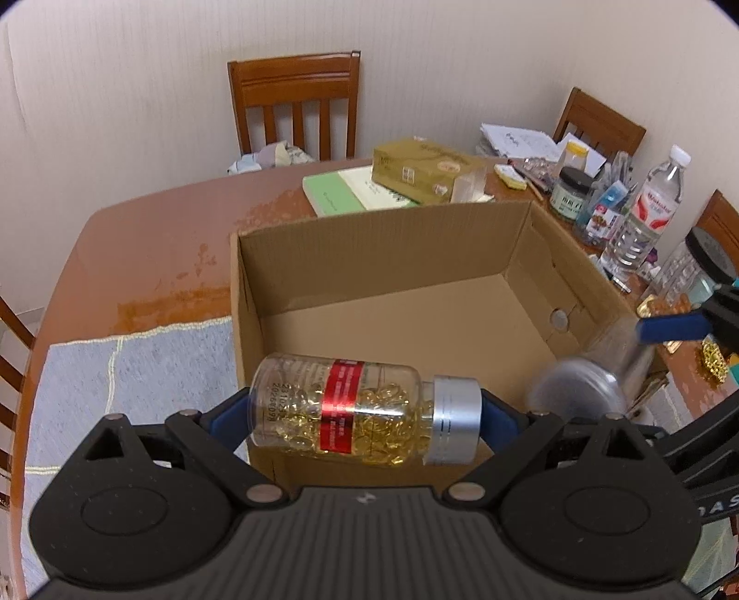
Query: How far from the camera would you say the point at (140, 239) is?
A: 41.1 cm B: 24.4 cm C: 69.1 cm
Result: A
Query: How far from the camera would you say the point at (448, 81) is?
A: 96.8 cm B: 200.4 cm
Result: A
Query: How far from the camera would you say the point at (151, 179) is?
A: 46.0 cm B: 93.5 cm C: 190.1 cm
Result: B
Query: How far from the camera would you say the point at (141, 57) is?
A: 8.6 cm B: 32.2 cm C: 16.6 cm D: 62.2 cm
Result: D
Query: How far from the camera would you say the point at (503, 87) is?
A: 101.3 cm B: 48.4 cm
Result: A
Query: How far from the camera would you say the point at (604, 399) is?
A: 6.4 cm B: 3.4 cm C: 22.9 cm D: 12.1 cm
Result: D
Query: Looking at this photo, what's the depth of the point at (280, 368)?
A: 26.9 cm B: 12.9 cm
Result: B
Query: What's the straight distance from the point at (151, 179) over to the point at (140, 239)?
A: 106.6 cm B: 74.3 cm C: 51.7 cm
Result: B
